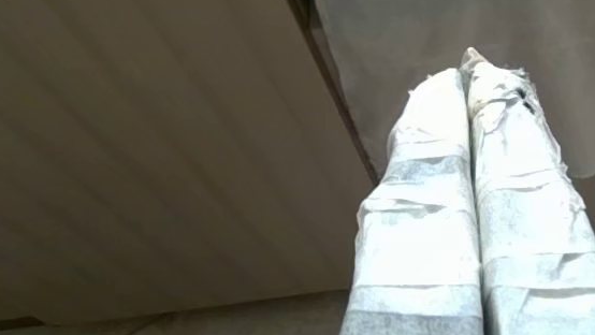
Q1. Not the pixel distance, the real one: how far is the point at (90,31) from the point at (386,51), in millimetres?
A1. Best guess: 175mm.

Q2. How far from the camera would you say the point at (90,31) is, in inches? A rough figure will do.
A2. Depth: 16in.

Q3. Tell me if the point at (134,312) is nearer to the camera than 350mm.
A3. no

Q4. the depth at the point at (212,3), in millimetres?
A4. Estimated at 394mm.

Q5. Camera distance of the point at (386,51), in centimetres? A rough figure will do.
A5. Around 43cm.

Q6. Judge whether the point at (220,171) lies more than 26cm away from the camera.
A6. yes

